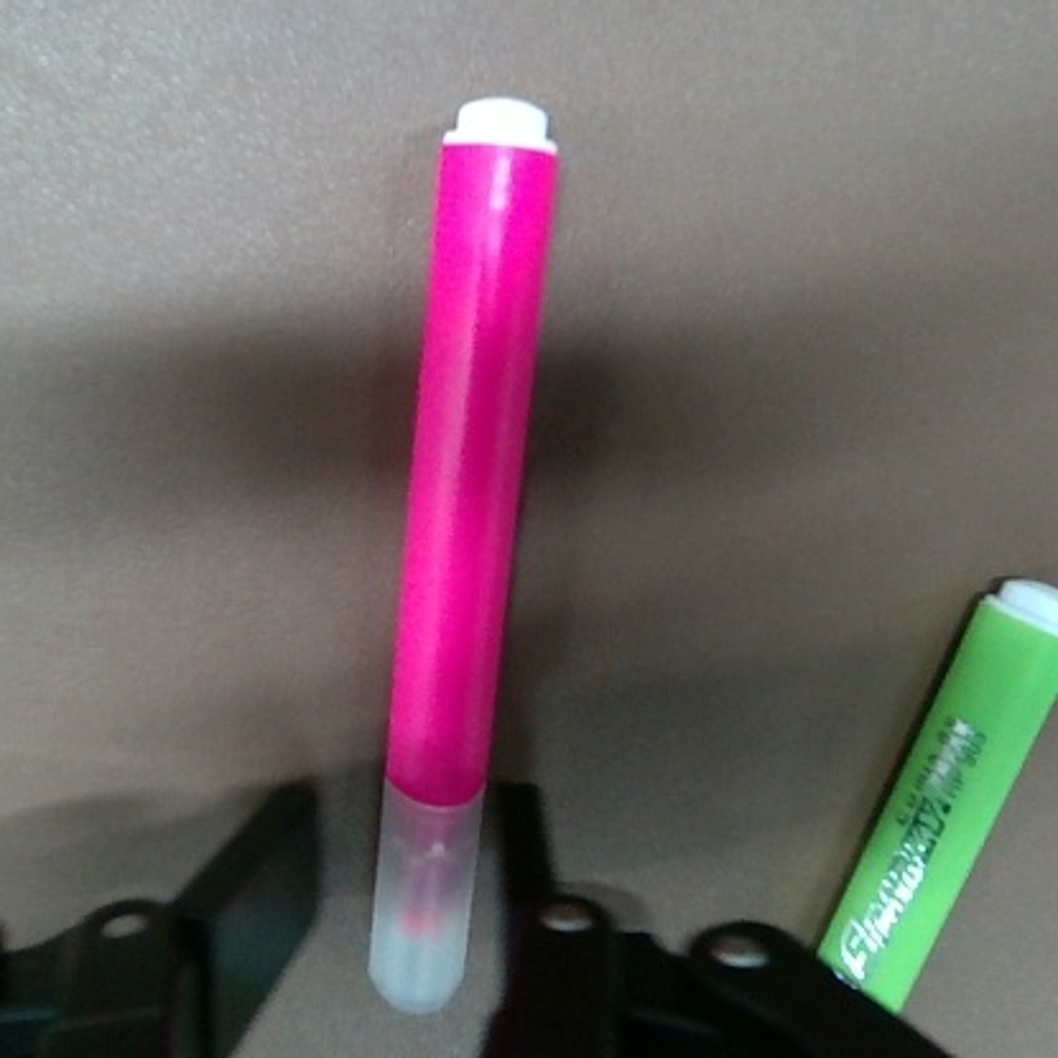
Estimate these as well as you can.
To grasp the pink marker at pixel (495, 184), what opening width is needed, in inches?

0.6 in

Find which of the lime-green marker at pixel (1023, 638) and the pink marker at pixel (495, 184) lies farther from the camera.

the lime-green marker

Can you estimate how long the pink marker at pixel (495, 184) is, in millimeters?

133 mm

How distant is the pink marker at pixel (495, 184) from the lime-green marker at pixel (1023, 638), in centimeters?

10.7 cm

